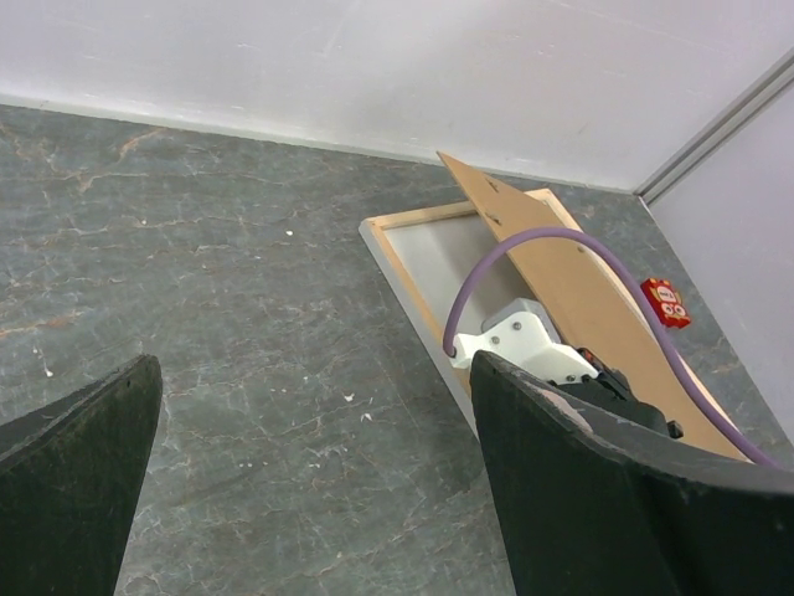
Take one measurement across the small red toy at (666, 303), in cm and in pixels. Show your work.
True size ≈ 7.6 cm
Opposite edges: (652, 278), (681, 327)
Size in pixels = √((681 − 652)² + (327 − 278)²) = 57 px
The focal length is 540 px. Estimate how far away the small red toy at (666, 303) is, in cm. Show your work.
Distance from the camera = focal length × true size ÷ size in pixels = 540 × 7.6 ÷ 57 = 72.0 cm
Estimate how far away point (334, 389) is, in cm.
51.9
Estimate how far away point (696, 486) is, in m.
0.06
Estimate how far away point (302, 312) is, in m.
0.56
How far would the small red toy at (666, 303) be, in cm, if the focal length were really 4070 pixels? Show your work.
Distance from the camera = focal length × true size ÷ size in pixels = 4070 × 7.6 ÷ 57 = 542.7 cm
